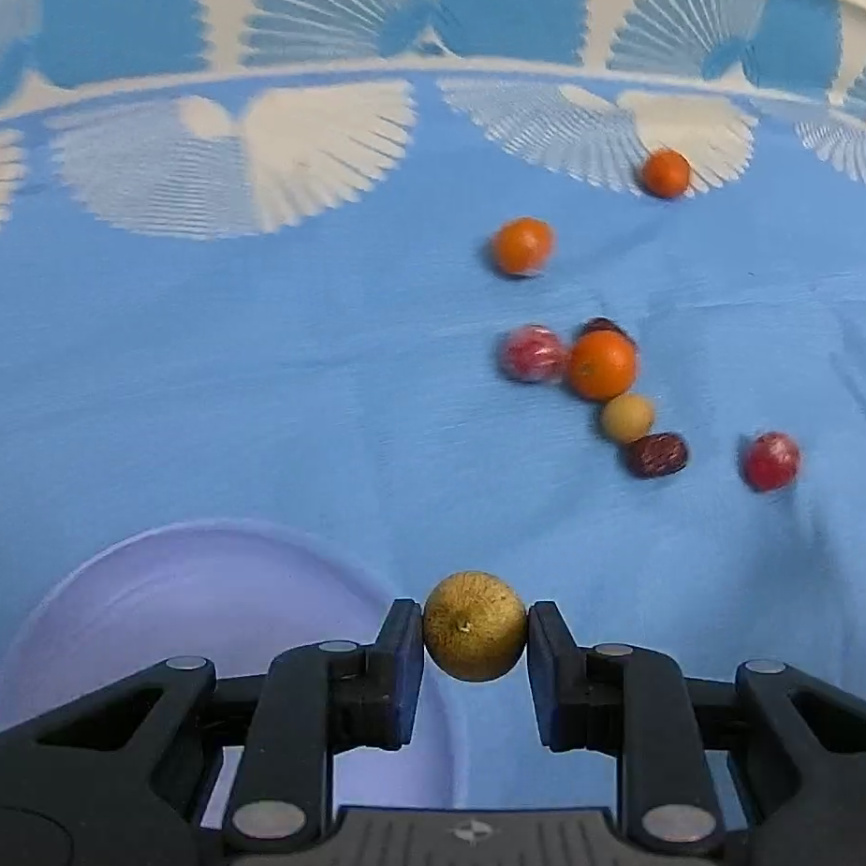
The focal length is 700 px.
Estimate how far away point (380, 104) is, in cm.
47.1
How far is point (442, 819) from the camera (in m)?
0.06
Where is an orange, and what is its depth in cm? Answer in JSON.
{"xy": [605, 361], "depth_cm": 35.7}
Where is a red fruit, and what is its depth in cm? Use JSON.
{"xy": [771, 462], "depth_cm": 34.9}
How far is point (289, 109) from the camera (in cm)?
45.5
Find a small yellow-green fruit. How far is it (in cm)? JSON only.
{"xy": [476, 615], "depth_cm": 13.4}
